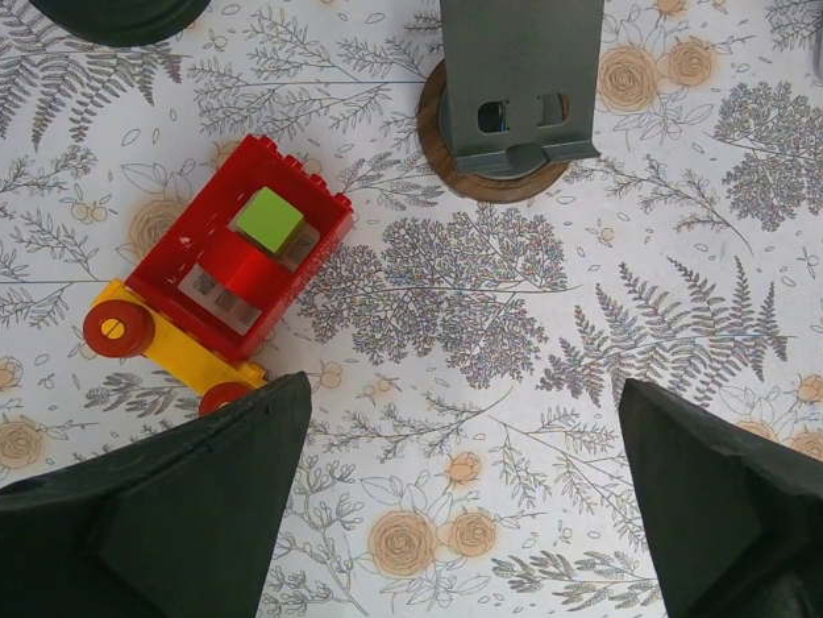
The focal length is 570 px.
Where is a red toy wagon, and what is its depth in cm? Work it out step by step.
Location: (198, 306)
Endpoints: (161, 366), (304, 174)
Size in the image = sqrt((304 - 161)^2 + (366 - 174)^2) = 239 px
Physical size: about 11.7 cm
Depth = focal length * physical size / size in the image = 570 * 11.7 / 239 = 27.9 cm
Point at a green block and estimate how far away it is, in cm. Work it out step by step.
Location: (267, 220)
Endpoints: (246, 203), (290, 235)
Size in the image = sqrt((290 - 246)^2 + (235 - 203)^2) = 54 px
Physical size: about 2.7 cm
Depth = focal length * physical size / size in the image = 570 * 2.7 / 54 = 28.5 cm
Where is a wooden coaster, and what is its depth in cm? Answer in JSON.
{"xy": [489, 190], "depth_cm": 32.5}
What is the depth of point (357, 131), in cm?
32.2
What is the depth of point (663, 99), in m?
0.34
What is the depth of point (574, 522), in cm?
33.7
